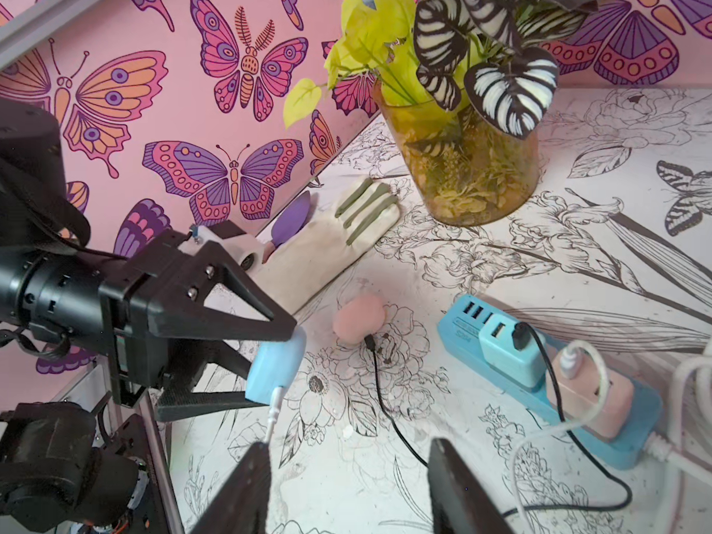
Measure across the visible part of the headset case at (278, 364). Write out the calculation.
Real size ≈ 2.8 cm
Endpoints: (255, 356), (297, 372)
Apparent size = √((297 - 255)² + (372 - 356)²) = 45 px
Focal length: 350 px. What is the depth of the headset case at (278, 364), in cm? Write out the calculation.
Distance from the camera = focal length · real size / apparent size = 350 · 2.8 / 45 = 21.8 cm
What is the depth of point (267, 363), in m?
0.219
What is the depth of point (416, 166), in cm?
39.7
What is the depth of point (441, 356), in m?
0.342
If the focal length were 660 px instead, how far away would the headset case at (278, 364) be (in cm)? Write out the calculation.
Distance from the camera = focal length · real size / apparent size = 660 · 2.8 / 45 = 41.1 cm
